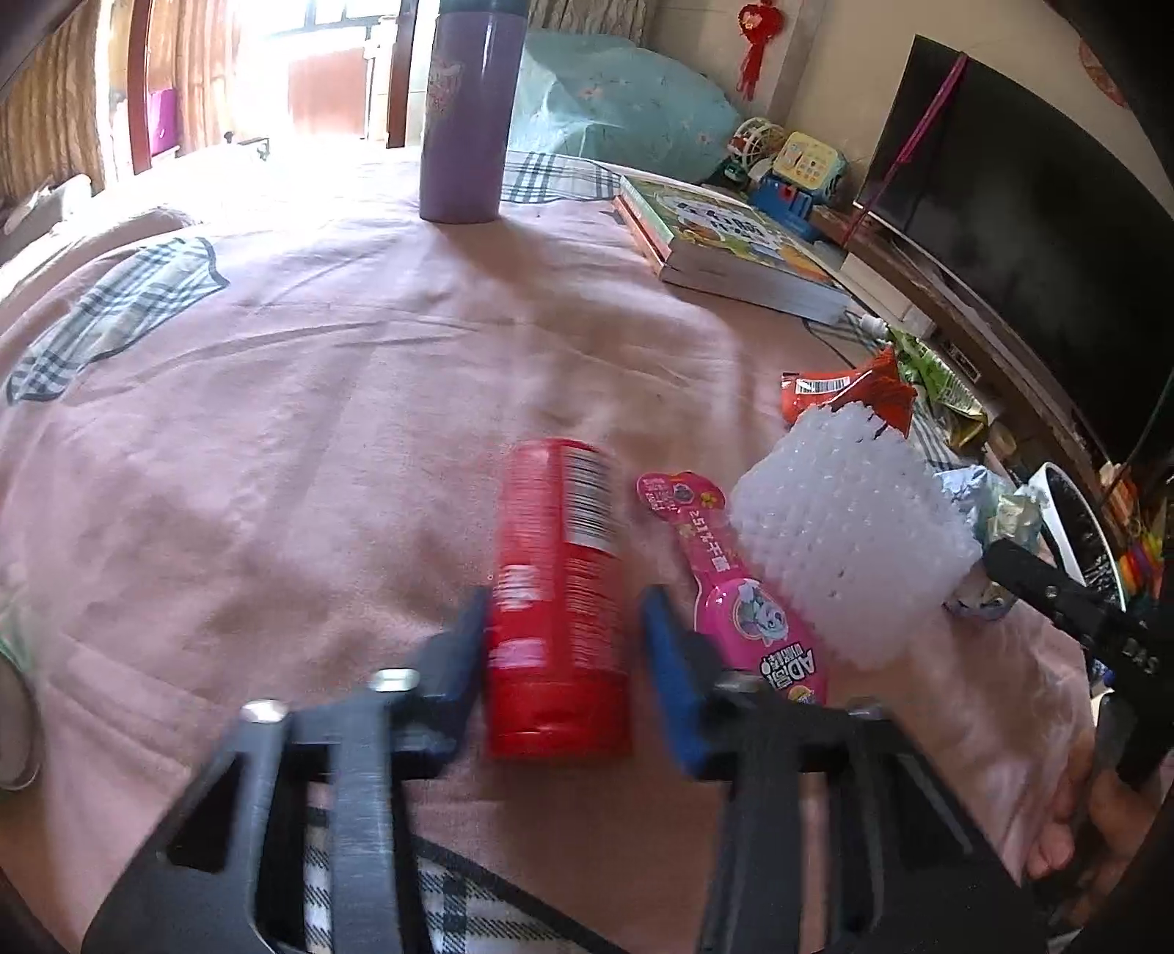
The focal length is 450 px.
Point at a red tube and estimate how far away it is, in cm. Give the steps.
Position in the image: (559, 587)
Edge pixels: (491, 601), (622, 597)
Apparent span = √((622 - 491)² + (601 - 597)²) = 131 px
Actual span ≈ 3.1 cm
Distance from the camera = focal length · actual span / apparent span = 450 · 3.1 / 131 = 10.6 cm
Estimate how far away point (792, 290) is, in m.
0.27
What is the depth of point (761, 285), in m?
0.27
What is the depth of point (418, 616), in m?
0.12
